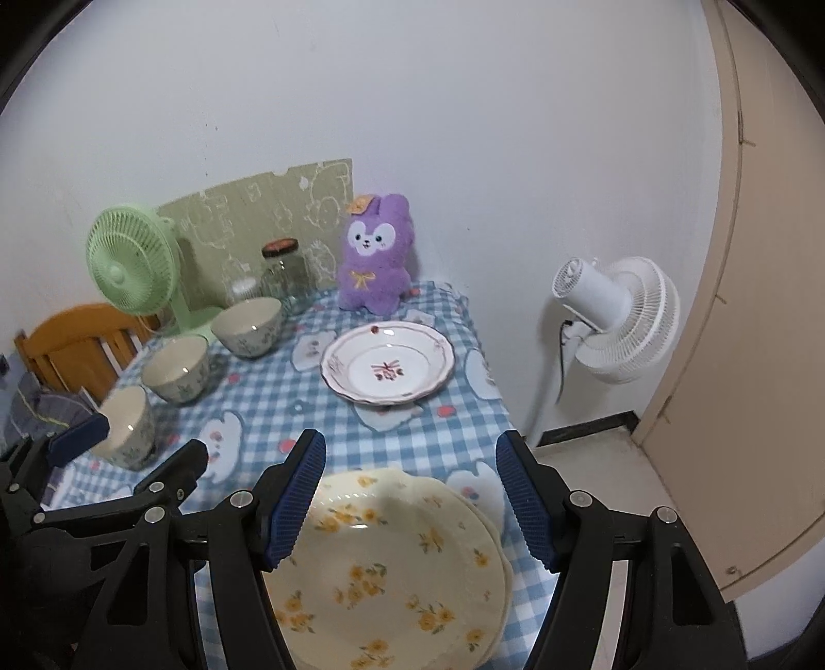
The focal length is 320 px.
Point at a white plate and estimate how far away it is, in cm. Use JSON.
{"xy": [382, 364], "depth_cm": 44.8}
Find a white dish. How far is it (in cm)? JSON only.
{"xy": [238, 336], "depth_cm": 41.9}
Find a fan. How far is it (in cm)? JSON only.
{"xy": [625, 308], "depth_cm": 52.2}
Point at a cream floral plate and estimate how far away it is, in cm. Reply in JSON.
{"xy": [393, 578], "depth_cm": 21.0}
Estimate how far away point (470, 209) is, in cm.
59.5
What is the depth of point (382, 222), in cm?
52.4
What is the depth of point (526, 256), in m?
0.668
